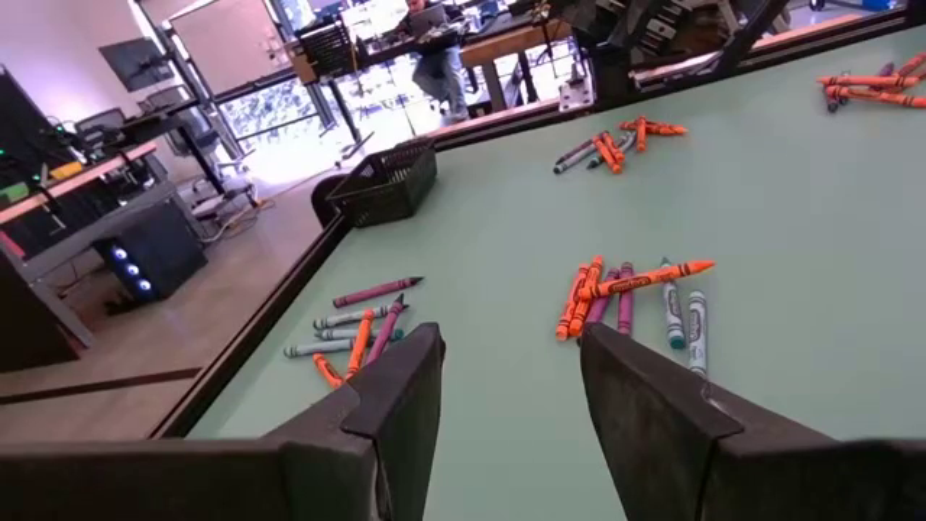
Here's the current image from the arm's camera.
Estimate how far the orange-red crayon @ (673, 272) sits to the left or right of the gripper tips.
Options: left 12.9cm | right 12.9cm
right 12.9cm
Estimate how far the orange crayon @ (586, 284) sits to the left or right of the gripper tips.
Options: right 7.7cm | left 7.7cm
right 7.7cm
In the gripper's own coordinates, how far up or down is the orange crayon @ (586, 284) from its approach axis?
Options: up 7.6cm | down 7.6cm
down 7.6cm
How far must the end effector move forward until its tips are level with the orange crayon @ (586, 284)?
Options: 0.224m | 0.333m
0.224m
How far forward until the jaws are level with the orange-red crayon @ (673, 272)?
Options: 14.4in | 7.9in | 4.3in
7.9in
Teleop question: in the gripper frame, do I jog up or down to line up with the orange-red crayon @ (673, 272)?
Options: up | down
down
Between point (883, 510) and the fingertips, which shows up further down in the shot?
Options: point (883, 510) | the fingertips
point (883, 510)
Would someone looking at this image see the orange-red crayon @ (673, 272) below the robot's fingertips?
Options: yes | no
no
